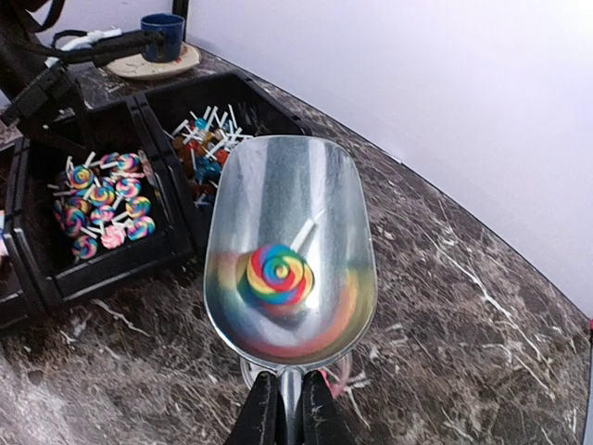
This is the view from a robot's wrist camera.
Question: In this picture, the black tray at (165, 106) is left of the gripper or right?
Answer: The black tray at (165, 106)? left.

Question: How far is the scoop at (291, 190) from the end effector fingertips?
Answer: About 7.4 cm.

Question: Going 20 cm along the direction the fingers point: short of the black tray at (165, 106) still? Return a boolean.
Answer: True

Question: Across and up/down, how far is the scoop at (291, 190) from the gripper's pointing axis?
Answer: The gripper should go 0.1 cm right and 4.3 cm up.

